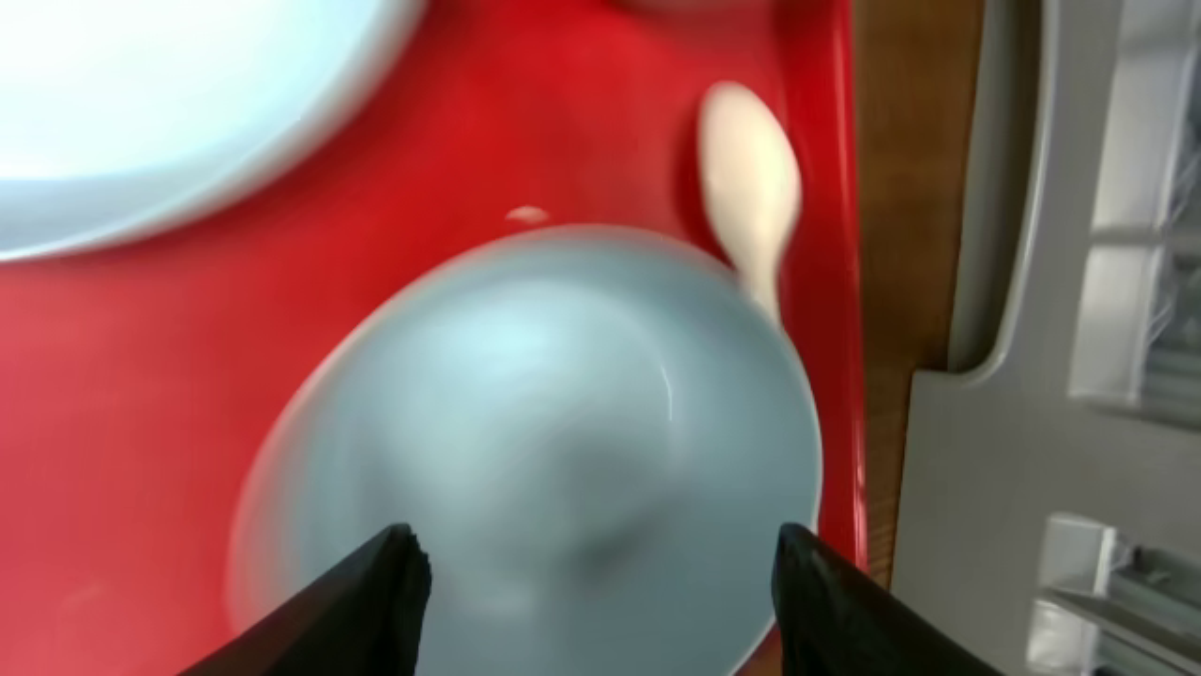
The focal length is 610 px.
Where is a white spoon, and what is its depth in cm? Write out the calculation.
Location: (747, 160)
Edge pixels: (743, 87), (761, 307)
Size in pixels = sqrt((761 - 743)**2 + (307 - 87)**2) = 221 px
Actual size ~ 6.7 cm
Distance from the camera = focal length * actual size / size in pixels = 610 * 6.7 / 221 = 18.5 cm
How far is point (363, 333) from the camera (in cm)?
15.1
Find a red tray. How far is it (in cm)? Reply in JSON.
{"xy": [169, 331], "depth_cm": 13.5}
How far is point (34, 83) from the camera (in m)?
0.117
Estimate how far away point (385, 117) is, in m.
0.145
